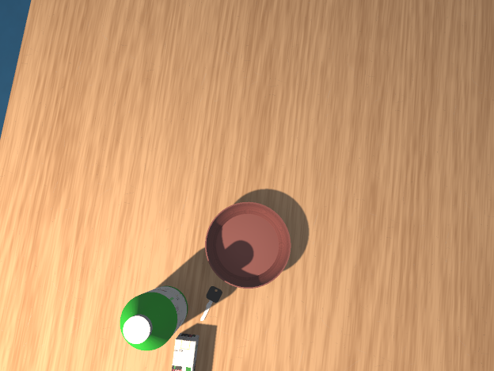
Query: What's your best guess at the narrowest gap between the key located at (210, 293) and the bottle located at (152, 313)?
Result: 2.2cm
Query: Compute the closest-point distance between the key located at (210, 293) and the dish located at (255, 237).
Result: 2.9cm
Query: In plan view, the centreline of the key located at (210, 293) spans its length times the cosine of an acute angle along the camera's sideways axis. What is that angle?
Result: 63 degrees
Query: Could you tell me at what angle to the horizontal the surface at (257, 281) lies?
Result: 71 degrees
